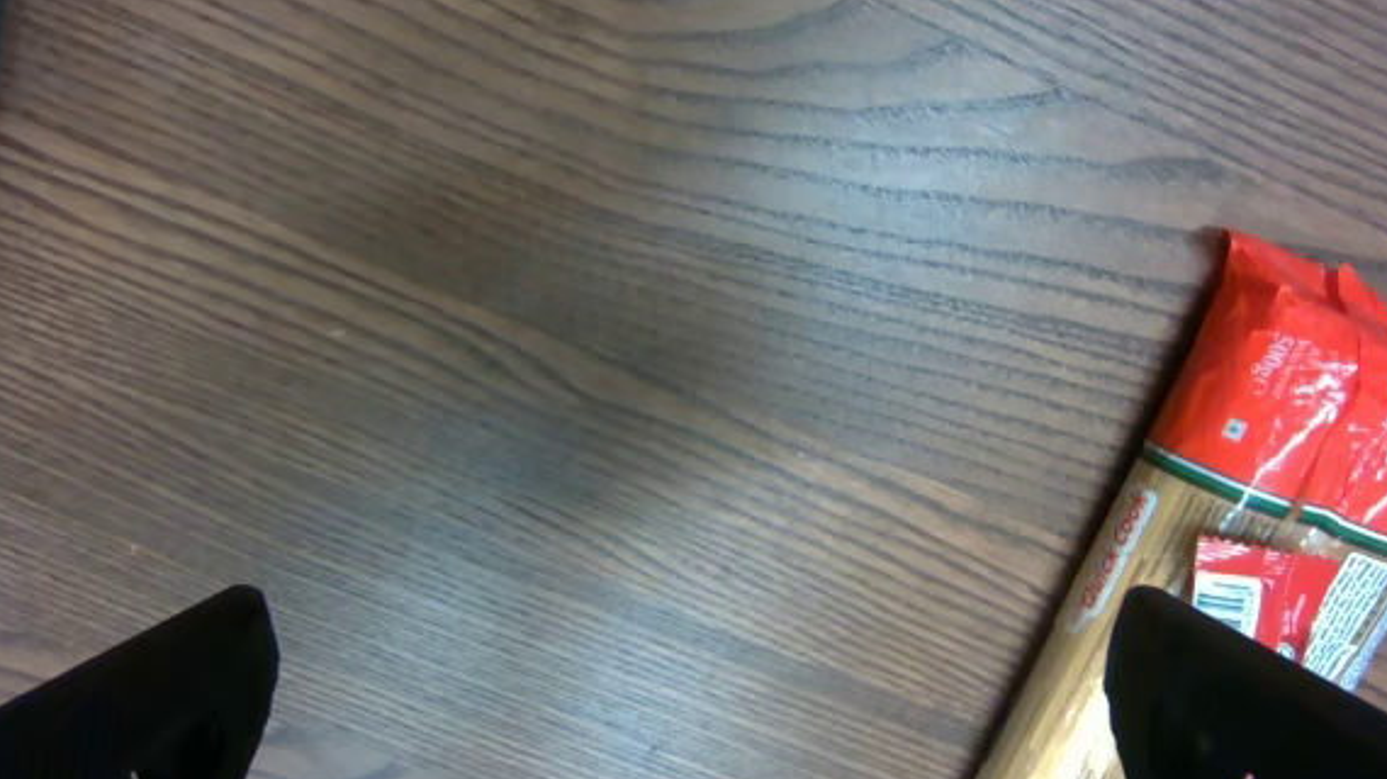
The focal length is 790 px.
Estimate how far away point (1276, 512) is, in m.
0.213
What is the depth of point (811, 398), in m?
0.242
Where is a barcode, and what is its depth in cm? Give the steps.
Location: (1225, 592)
Edges: (1193, 597), (1260, 608)
Apparent size = sqrt((1260 - 1193)^2 + (608 - 597)^2) = 68 px
Physical size ≈ 1.8 cm
Distance from the camera = focal length * physical size / apparent size = 790 * 1.8 / 68 = 20.9 cm
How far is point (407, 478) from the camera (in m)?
0.248
